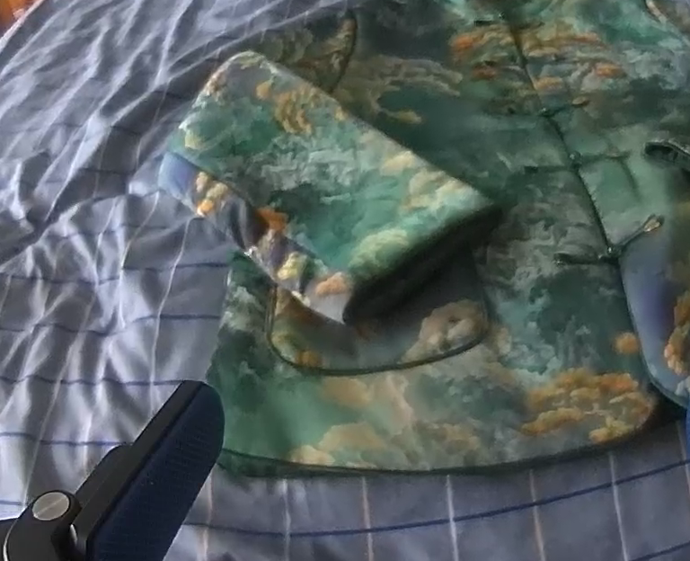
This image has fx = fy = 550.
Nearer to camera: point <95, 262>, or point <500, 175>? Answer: point <500, 175>
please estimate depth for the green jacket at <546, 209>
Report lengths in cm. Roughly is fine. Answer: about 38cm
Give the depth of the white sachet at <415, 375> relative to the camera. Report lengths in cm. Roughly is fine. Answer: No white sachet in view, so I can't say.
